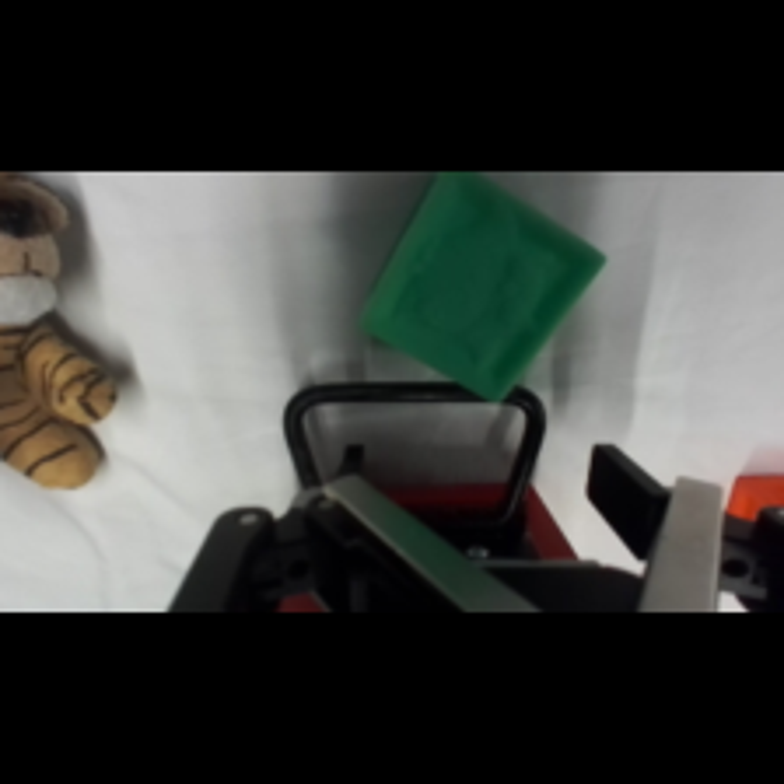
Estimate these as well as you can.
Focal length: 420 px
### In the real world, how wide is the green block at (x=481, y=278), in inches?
roughly 2.3 in

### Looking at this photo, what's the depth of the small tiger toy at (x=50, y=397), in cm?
roughly 16.4 cm

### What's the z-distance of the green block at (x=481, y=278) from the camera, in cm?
roughly 14.0 cm

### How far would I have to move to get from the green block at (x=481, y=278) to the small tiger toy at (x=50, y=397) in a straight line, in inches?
roughly 6.6 in

